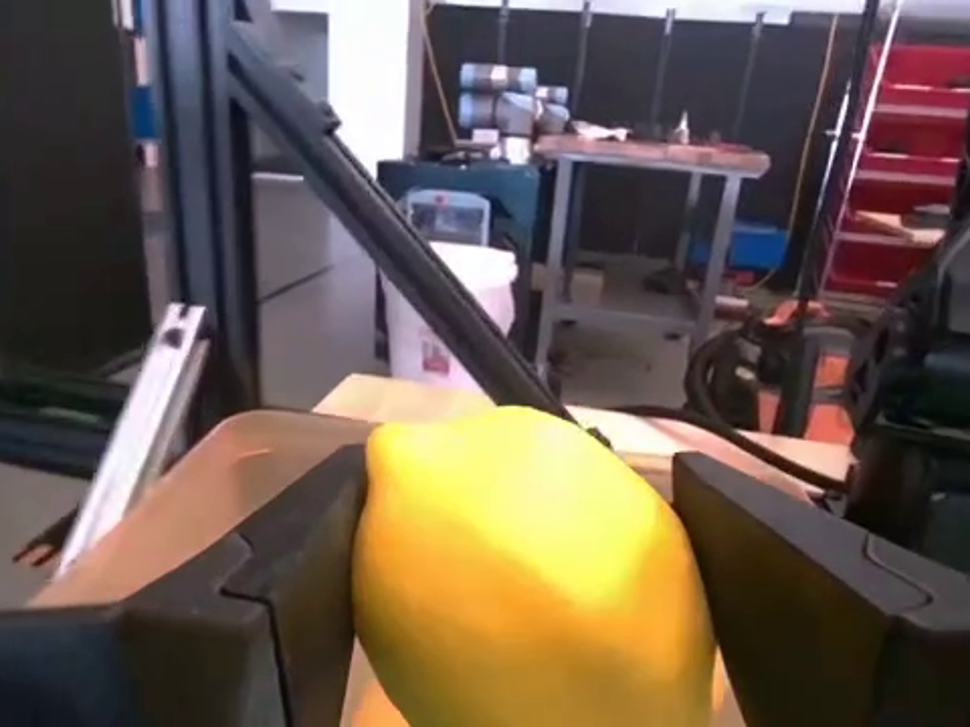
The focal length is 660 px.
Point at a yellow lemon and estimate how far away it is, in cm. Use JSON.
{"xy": [526, 556], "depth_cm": 8.1}
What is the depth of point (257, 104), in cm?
27.5
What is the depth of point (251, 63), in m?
0.27
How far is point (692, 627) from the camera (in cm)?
8.8
